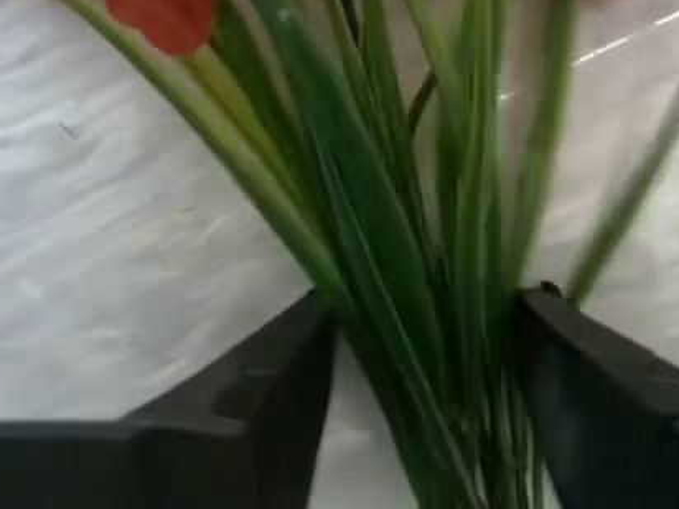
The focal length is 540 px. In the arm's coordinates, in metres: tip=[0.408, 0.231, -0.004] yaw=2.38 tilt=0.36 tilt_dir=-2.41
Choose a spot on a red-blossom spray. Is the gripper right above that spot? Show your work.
Red-blossom spray: pixel (386, 130)
Going straight down, the gripper lands at: (423, 310)
Gap right in the picture ≈ -0.008 m
Gap up in the picture ≈ 0.034 m
Picture right, in the arm's axes = (cos(yaw), sin(yaw)) = (cos(2.38), sin(2.38)) = (-0.724, 0.690)
Picture up, in the arm's axes = (-sin(yaw), cos(yaw)) = (-0.690, -0.724)
Move = gap right × picture right + gap up × picture up = -0.008 × (-0.724, 0.690) + 0.034 × (-0.690, -0.724) = (-0.018, -0.030) m
New position = tip + move = (0.408, 0.231) + (-0.018, -0.030) = (0.390, 0.201) m
Distance to move = √((-0.018)² + (-0.030)²) = 0.035 m
Lined up (within 0.02 m)? 0.035 ≥ 0.02, so no
